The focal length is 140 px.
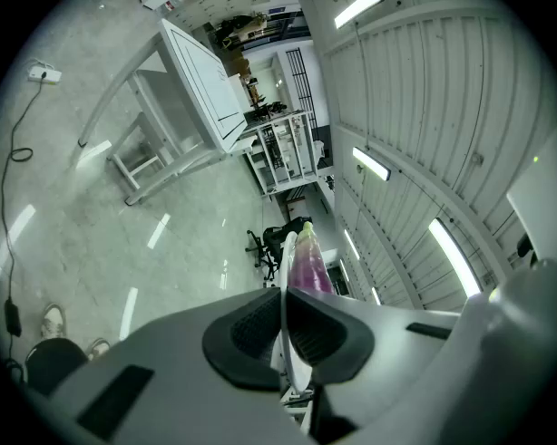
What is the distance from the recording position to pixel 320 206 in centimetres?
460.0

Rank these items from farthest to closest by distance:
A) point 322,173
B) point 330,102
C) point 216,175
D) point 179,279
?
point 322,173 > point 330,102 > point 216,175 > point 179,279

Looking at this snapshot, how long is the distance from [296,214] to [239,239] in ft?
9.48

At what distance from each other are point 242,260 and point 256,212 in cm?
147.2

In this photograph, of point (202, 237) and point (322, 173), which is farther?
point (322, 173)

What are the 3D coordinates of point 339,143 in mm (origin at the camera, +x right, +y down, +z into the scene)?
(1815, -2349, 3559)

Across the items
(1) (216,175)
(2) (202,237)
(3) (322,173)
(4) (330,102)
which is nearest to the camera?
(2) (202,237)

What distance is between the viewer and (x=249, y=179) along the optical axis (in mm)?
3374

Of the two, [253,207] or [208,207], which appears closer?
[208,207]

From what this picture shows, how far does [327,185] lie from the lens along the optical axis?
15.056 ft

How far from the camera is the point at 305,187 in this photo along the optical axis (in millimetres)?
4685

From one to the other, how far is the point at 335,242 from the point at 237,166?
377.1 cm

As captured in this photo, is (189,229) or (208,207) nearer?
(189,229)

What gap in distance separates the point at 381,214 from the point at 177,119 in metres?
3.68

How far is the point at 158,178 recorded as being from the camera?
0.52 meters

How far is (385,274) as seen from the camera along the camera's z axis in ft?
10.03

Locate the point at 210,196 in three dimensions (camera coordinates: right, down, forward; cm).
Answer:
(-83.3, -32.2, 155.9)

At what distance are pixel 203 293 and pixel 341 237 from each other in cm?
440.8

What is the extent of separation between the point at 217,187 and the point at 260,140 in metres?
2.02

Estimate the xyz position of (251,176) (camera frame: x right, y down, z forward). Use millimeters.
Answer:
(-731, -1268, 3614)

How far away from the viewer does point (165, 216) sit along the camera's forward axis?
2.905 ft

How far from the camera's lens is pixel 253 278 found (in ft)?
6.92

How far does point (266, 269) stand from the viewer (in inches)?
107.55
